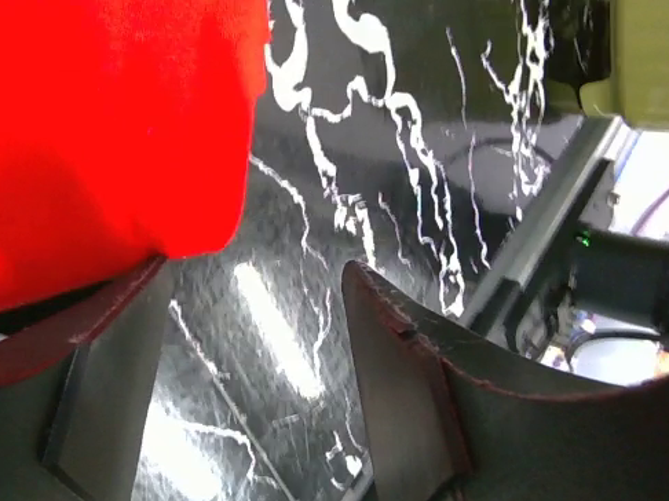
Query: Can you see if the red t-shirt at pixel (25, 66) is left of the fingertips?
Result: Yes
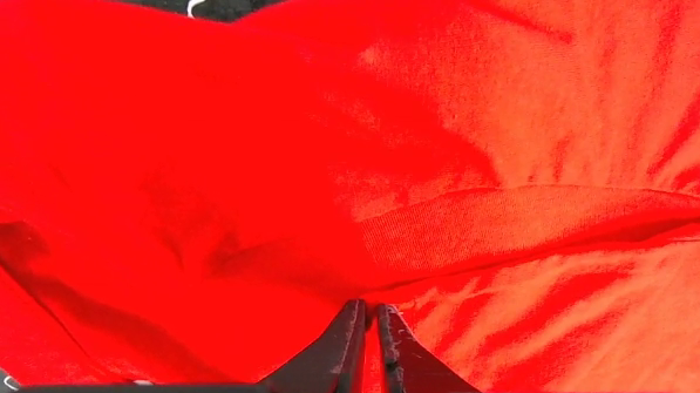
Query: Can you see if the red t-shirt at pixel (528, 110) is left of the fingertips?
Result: No
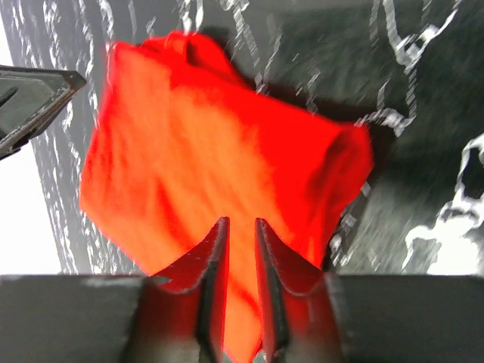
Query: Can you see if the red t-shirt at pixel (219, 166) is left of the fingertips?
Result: Yes
